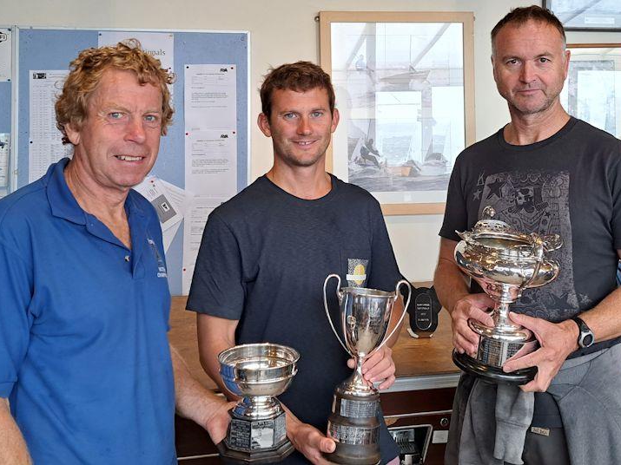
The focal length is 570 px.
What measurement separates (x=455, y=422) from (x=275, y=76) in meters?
1.18

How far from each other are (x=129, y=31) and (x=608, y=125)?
2496 millimetres

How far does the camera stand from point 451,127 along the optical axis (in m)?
2.95

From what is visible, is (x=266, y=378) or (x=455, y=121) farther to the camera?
(x=455, y=121)

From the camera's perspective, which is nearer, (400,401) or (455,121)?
(400,401)

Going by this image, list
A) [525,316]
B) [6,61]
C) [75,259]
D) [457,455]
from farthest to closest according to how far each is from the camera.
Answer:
1. [6,61]
2. [457,455]
3. [525,316]
4. [75,259]

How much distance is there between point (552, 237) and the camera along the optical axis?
1484 mm

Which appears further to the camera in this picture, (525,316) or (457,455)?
(457,455)

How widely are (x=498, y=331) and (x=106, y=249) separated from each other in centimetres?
96

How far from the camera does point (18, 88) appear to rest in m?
2.72

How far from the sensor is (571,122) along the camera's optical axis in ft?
5.30

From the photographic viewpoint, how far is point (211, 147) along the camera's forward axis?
284cm

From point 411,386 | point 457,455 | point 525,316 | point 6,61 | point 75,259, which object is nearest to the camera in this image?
point 75,259

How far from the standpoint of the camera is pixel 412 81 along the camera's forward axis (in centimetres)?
290

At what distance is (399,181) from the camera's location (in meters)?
2.93

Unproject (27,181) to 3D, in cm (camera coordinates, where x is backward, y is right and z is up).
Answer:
(-275, -136, 24)

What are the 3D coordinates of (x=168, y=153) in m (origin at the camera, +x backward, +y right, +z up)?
(-2.82, -0.70, 0.39)

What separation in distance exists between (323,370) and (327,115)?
705 mm

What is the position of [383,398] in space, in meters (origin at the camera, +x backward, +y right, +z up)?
(-2.07, 0.26, -0.60)

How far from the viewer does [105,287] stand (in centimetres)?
119

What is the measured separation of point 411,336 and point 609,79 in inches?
70.2

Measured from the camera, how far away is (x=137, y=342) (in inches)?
48.0

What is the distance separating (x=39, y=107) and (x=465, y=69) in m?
2.12
